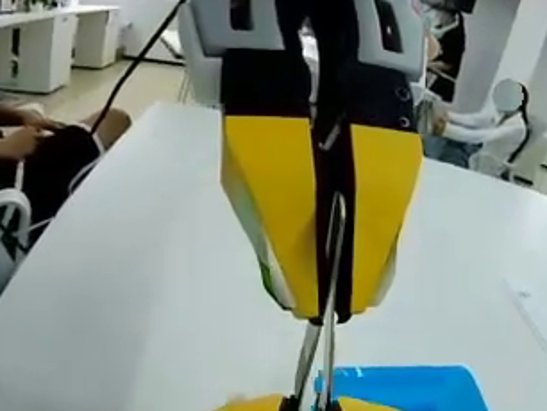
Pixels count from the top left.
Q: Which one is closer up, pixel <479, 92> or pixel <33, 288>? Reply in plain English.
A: Pixel <33, 288>.
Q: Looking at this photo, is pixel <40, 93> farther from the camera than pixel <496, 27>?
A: no
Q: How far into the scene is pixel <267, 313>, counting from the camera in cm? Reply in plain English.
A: The depth is 32 centimeters.
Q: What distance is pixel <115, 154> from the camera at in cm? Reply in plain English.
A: Close to 51 centimeters.
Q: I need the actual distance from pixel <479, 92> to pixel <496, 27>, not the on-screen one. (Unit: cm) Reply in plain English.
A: Looks like 89 centimeters.
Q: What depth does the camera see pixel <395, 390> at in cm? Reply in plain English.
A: It's roughly 23 centimeters from the lens.
